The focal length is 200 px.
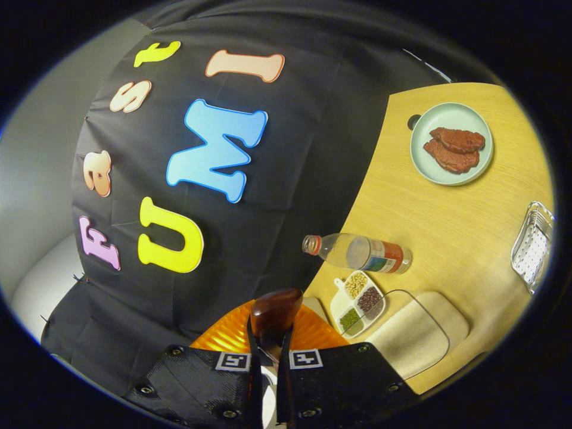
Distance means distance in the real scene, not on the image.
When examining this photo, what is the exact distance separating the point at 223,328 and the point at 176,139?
27.38 inches

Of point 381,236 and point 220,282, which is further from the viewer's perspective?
point 220,282

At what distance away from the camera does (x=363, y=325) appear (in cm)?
36.0

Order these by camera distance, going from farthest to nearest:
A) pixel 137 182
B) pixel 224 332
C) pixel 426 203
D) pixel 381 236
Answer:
pixel 137 182
pixel 381 236
pixel 426 203
pixel 224 332

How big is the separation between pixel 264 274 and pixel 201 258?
0.266m

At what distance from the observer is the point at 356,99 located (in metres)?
0.518

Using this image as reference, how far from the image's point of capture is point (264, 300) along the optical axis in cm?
8.9

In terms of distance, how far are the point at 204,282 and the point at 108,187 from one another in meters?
0.668

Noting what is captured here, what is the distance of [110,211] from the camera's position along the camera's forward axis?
0.609m

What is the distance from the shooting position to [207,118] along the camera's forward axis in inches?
21.02

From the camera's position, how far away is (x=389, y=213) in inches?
17.14

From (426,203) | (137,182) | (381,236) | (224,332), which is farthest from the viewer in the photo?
(137,182)

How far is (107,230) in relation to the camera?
0.631 meters

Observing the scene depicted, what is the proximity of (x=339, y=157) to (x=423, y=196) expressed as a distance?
333 millimetres

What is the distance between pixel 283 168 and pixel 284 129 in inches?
5.86

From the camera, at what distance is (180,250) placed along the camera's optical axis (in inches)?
26.86

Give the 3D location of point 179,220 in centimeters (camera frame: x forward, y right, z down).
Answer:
(64.2, -39.8, 2.5)

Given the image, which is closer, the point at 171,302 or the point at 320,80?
the point at 320,80

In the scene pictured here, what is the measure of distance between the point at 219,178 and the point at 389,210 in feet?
1.728

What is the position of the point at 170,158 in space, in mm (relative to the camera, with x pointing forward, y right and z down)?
(571, -410, -232)

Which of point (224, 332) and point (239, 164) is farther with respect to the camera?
point (239, 164)

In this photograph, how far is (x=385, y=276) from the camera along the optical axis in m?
0.378

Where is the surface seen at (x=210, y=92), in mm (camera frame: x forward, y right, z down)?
(503, -251, -493)
